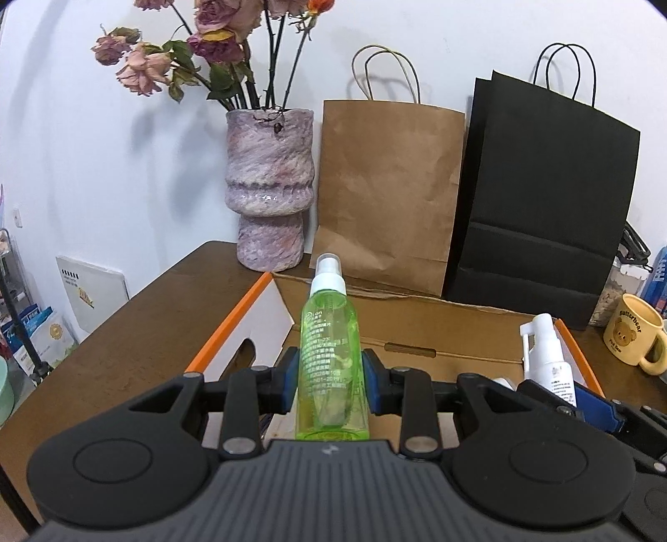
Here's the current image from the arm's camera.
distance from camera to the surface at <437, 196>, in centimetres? ~40 cm
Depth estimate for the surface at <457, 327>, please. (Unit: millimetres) ~307 mm
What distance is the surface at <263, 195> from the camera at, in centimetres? ~40 cm
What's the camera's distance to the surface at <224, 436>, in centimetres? ~6 cm
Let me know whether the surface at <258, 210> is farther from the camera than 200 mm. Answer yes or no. yes
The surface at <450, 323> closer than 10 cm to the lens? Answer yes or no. no
